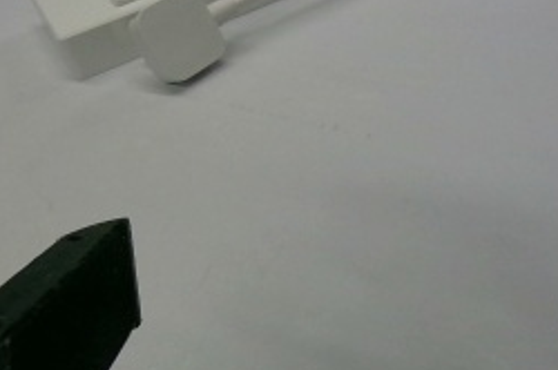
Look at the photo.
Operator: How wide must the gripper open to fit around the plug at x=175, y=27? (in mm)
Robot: 39
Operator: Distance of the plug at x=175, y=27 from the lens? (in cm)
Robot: 22.5
